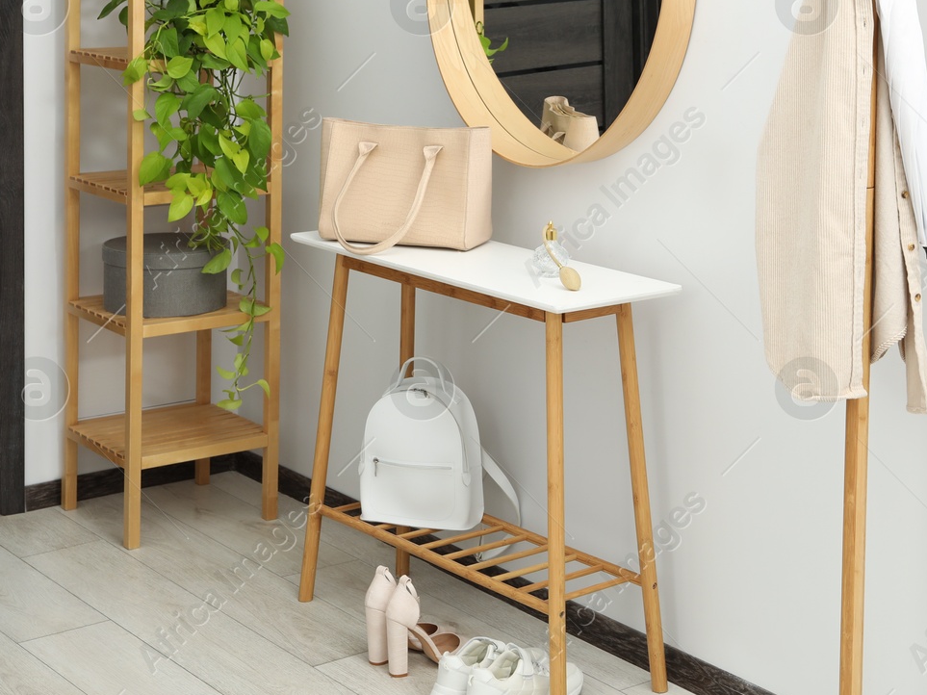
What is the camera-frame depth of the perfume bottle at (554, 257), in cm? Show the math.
Edges: (545, 225), (579, 290)
Real size across the view ~ 12.6 cm
Apparent size = sqrt((579 - 545)**2 + (290 - 225)**2) = 73 px
Focal length ~ 1400 px
Distance from the camera = focal length * real size / apparent size = 1400 * 12.6 / 73 = 241.6 cm
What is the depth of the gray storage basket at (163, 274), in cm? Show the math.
Edges: (103, 272), (227, 272)
Real size across the view ~ 28.7 cm
Apparent size = 227 - 103 = 124 px
Distance from the camera = focal length * real size / apparent size = 1400 * 28.7 / 124 = 324.0 cm
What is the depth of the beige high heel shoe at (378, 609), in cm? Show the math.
Edges: (384, 565), (372, 664)
Real size across the view ~ 18.4 cm
Apparent size = sqrt((384 - 372)**2 + (664 - 565)**2) = 100 px
Distance from the camera = focal length * real size / apparent size = 1400 * 18.4 / 100 = 257.6 cm
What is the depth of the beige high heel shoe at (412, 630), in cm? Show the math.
Edges: (406, 575), (406, 674)
Real size across the view ~ 18.2 cm
Apparent size = 674 - 575 = 99 px
Distance from the camera = focal length * real size / apparent size = 1400 * 18.2 / 99 = 257.4 cm
